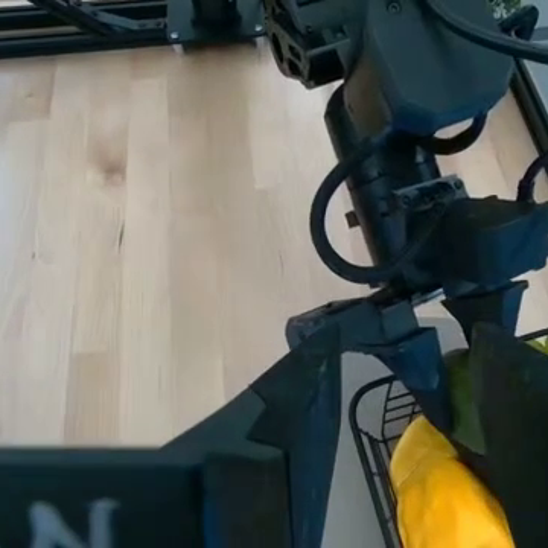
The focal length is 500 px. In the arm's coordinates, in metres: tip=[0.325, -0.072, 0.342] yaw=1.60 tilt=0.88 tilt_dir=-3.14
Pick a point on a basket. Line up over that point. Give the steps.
Basket: pixel (385, 410)
Going straight down, the gripper lands at: (345, 499)
Error right in the picture ≈ 0.035 m
Error up in the picture ≈ 0.071 m
Picture right, in the arm's axes = (cos(yaw), sin(yaw)) = (cos(1.60), sin(1.60)) = (-0.029, 1.000)
Picture up, in the arm's axes = (-sin(yaw), cos(yaw)) = (-1.000, -0.029)
Move = error right × picture right + error up × picture up = 0.035 × (-0.029, 1.000) + 0.071 × (-1.000, -0.029) = (-0.072, 0.033) m
New position = tip + move = (0.325, -0.072) + (-0.072, 0.033) = (0.253, -0.039) m
Length of the move = √((-0.072)² + 0.033²) = 0.079 m
Lined up before the move (within 0.02 m)? 0.079 ≥ 0.02, so no
